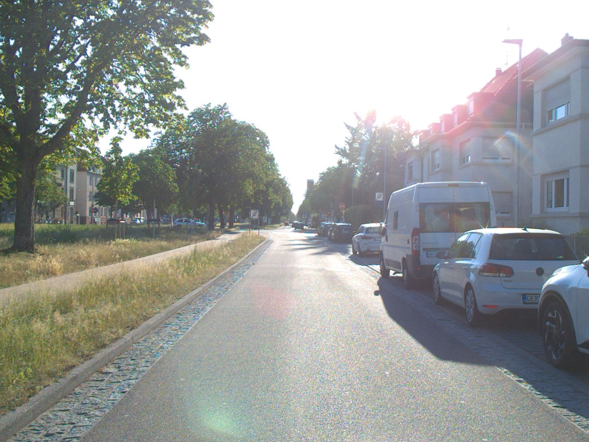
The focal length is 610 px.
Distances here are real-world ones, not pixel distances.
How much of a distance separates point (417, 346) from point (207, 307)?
14.9 ft

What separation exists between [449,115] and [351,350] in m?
41.2

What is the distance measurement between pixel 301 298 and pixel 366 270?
350 inches

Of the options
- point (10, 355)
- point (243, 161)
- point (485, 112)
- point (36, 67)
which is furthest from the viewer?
point (243, 161)

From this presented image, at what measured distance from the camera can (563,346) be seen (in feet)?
22.0

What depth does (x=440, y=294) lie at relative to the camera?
11.9 meters

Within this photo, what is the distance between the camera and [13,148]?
1711 centimetres

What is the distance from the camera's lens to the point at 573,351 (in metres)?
6.40

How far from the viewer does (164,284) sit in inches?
478

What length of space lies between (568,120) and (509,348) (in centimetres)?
1538

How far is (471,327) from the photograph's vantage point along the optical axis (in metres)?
9.14

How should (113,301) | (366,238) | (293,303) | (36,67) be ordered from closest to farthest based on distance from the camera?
(113,301)
(293,303)
(36,67)
(366,238)

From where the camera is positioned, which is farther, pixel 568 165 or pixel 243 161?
pixel 243 161

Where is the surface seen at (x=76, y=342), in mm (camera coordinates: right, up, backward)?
(-2403, -1279, -6852)

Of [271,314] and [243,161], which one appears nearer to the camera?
[271,314]

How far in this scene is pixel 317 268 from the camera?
20.5 meters

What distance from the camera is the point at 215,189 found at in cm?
5777

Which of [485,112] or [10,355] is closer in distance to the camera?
[10,355]

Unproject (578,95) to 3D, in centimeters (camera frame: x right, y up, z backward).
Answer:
(939, 394, -2000)

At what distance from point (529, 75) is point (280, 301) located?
16.7m

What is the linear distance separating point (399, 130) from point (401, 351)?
6179cm

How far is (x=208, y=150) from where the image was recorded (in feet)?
179

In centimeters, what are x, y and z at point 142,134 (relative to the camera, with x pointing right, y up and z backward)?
(-498, 269, -2032)
